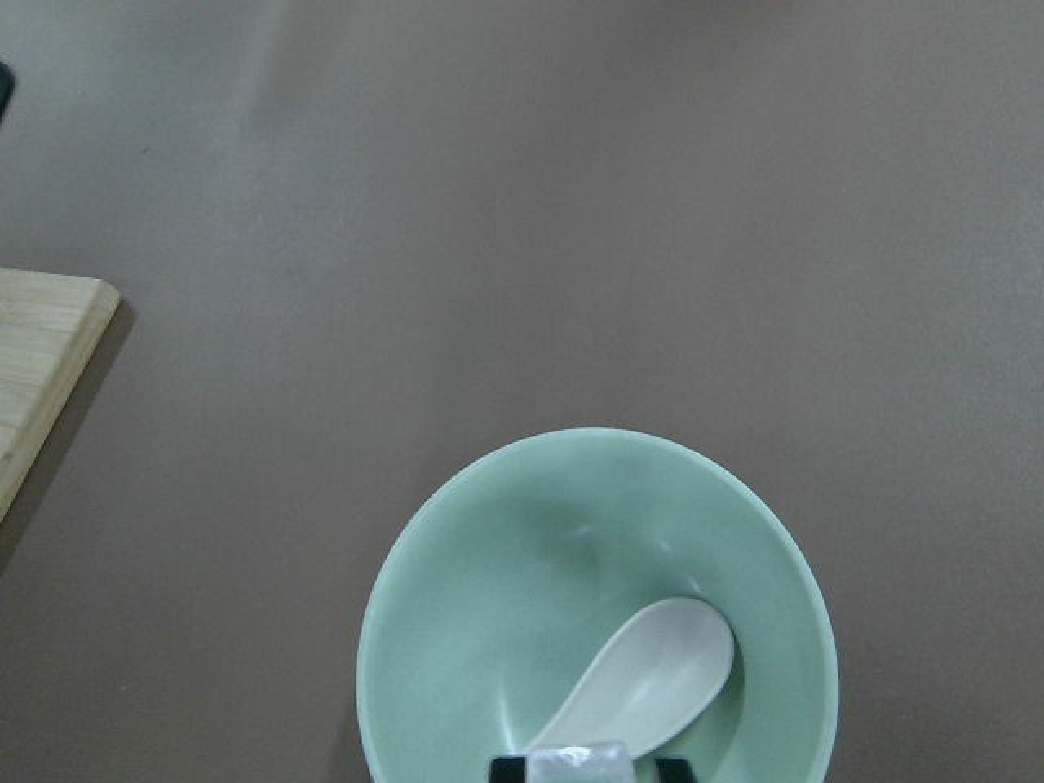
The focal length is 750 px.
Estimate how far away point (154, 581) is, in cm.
32.3
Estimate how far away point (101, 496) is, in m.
0.351
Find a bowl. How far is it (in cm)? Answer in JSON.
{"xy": [571, 529], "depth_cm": 26.4}
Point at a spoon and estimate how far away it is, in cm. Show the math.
Position in the image: (664, 664)
Edge pixels: (593, 658), (680, 730)
Size in pixels = √((680 − 593)² + (730 − 658)²) = 113 px
Physical size ≈ 3.5 cm
Distance from the camera = focal length × physical size ÷ size in pixels = 750 × 3.5 ÷ 113 = 23.2 cm
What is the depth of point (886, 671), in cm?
23.8
